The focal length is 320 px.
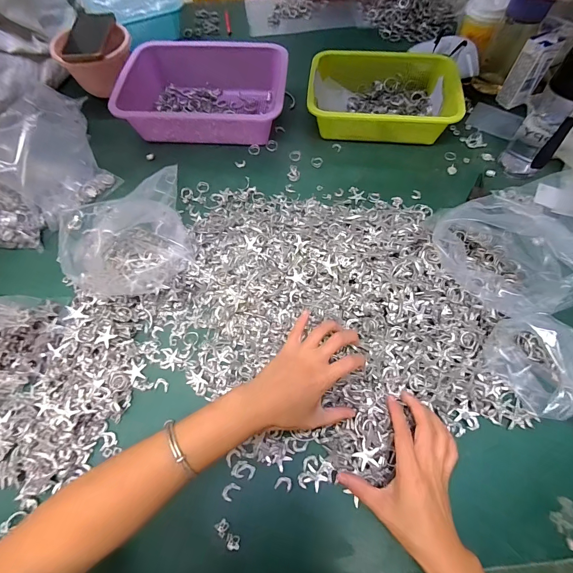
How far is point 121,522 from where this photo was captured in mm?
263

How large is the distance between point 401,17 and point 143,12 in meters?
0.59

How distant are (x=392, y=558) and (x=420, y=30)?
1.02 meters

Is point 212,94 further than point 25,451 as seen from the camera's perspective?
Yes

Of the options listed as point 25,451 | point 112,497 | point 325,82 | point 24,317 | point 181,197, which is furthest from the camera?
point 325,82

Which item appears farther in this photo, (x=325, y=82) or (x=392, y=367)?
(x=325, y=82)

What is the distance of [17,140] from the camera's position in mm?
473

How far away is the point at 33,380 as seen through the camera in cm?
41.5

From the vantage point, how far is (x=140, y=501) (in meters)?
0.27

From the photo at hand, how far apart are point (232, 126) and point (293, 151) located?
0.409ft

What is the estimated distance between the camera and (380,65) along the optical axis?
0.63 metres

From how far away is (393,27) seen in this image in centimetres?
77.8

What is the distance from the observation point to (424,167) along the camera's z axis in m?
0.59

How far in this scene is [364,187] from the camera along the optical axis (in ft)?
1.86

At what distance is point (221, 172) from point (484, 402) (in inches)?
21.25

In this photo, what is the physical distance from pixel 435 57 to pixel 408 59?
48 mm

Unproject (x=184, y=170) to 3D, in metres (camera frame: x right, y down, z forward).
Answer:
(-0.185, -0.210, 0.593)

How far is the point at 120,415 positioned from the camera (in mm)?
399

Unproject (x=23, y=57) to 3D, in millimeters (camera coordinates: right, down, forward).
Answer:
(-504, -438, 633)

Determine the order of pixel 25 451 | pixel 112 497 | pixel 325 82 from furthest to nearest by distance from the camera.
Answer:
pixel 325 82 → pixel 25 451 → pixel 112 497

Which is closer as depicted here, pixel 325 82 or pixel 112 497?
pixel 112 497

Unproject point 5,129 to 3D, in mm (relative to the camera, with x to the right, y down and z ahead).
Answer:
(-396, -220, 462)

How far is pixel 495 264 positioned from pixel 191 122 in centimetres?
57.0
